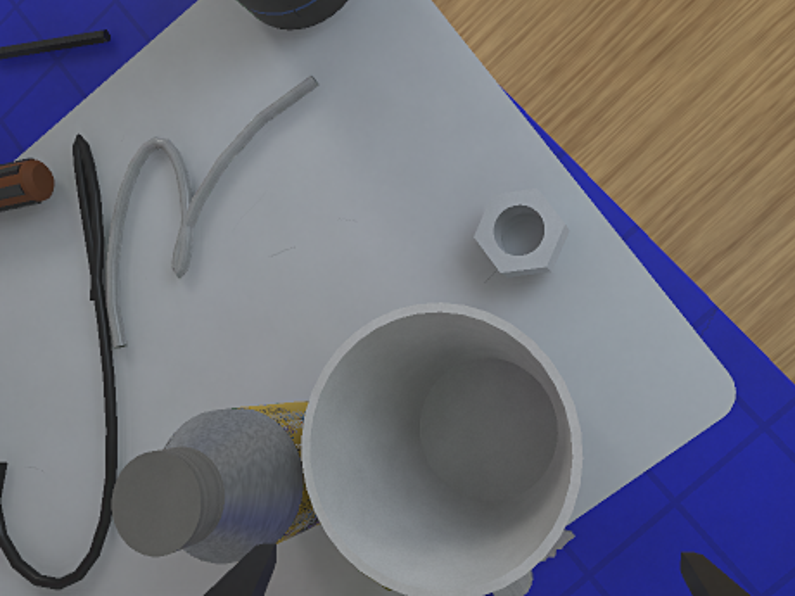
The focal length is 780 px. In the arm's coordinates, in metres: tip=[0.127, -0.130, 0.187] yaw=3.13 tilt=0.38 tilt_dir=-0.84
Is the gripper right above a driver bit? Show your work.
Driver bit: pixel (54, 44)
Spot straight below the gripper: (559, 468)
Gap right in the picture ≈ -0.260 m
Gap up in the picture ≈ 0.195 m
Picture right, in the arm's axes = (cos(yaw), sin(yaw)) = (cos(3.13), sin(3.13)) = (-1.000, 0.012)
Picture up, in the arm's axes = (-sin(yaw), cos(yaw)) = (-0.012, -1.000)
Move = gap right * picture right + gap up * picture up = -0.260 * (-1.000, 0.012) + 0.195 * (-0.012, -1.000) = (0.258, -0.198) m
Target = tip + move = (0.127, -0.130) + (0.258, -0.198) = (0.385, -0.328) m
Distance to move = sqrt(0.258^2 + (-0.198)^2) = 0.325 m
Lined up (within 0.02 m)? 0.325 >= 0.02, so no
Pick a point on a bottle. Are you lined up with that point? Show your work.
Bottle: pixel (218, 486)
Spot straight below the gripper: (559, 468)
Gap right in the picture ≈ -0.094 m
Gap up in the picture ≈ -0.001 m
Picture right, in the arm's axes = (cos(yaw), sin(yaw)) = (cos(3.13), sin(3.13)) = (-1.000, 0.012)
Picture up, in the arm's axes = (-sin(yaw), cos(yaw)) = (-0.012, -1.000)
Move = gap right * picture right + gap up * picture up = -0.094 * (-1.000, 0.012) + (-0.001) * (-0.012, -1.000) = (0.094, 0.000) m
Target = tip + move = (0.127, -0.130) + (0.094, 0.000) = (0.221, -0.130) m
Distance to move = sqrt(0.094^2 + 0.000^2) = 0.094 m
Lined up (within 0.02 m)? 0.094 >= 0.02, so no
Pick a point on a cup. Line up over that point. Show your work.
Cup: pixel (441, 451)
Spot straight below the gripper: (559, 468)
Gap right in the picture ≈ -0.052 m
Gap up in the picture ≈ 0.000 m
Picture right, in the arm's axes = (cos(yaw), sin(yaw)) = (cos(3.13), sin(3.13)) = (-1.000, 0.012)
Picture up, in the arm's axes = (-sin(yaw), cos(yaw)) = (-0.012, -1.000)
Move = gap right * picture right + gap up * picture up = -0.052 * (-1.000, 0.012) + 0.000 * (-0.012, -1.000) = (0.052, -0.001) m
Target = tip + move = (0.127, -0.130) + (0.052, -0.001) = (0.179, -0.131) m
Distance to move = sqrt(0.052^2 + (-0.001)^2) = 0.052 m
Lined up before the move (within 0.02 m)? 0.052 >= 0.02, so no
